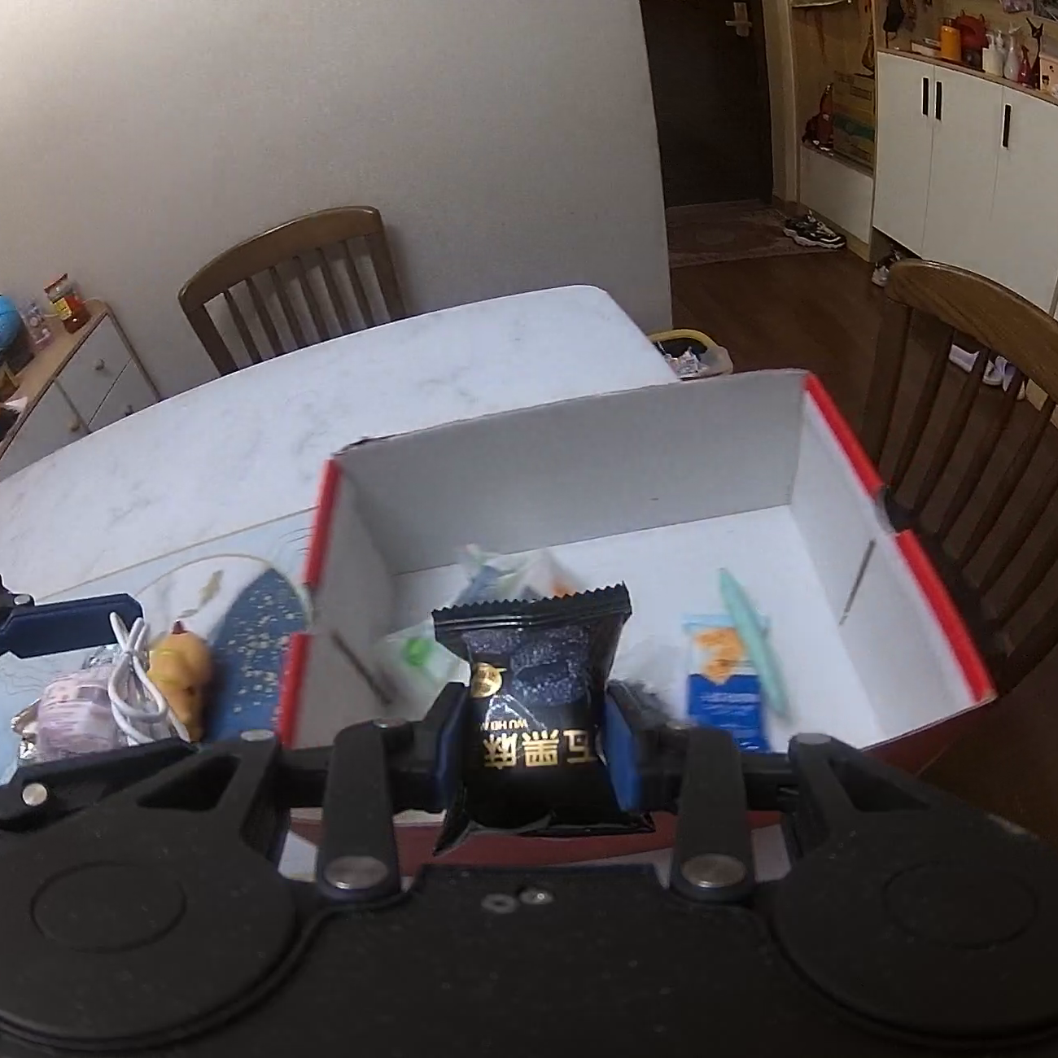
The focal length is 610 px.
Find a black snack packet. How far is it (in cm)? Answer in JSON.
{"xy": [539, 659], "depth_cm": 14.5}
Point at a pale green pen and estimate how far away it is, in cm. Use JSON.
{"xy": [752, 633], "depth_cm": 31.1}
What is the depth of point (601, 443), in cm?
34.3
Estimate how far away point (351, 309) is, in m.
1.213
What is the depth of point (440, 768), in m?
0.100
